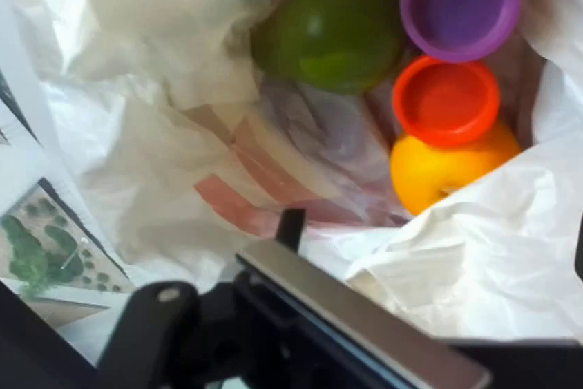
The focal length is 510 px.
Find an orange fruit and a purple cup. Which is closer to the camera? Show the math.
Orange fruit: pixel (450, 171), depth: about 26.7 cm
Purple cup: pixel (459, 3), depth: about 21.7 cm
Compare the depths: 21.7 < 26.7
Closer to the camera: purple cup
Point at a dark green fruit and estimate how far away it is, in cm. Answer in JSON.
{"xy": [329, 29], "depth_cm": 22.6}
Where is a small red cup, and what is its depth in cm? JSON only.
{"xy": [446, 101], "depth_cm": 25.2}
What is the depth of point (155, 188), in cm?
29.0
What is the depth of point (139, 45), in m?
0.21
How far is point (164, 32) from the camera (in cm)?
21.5
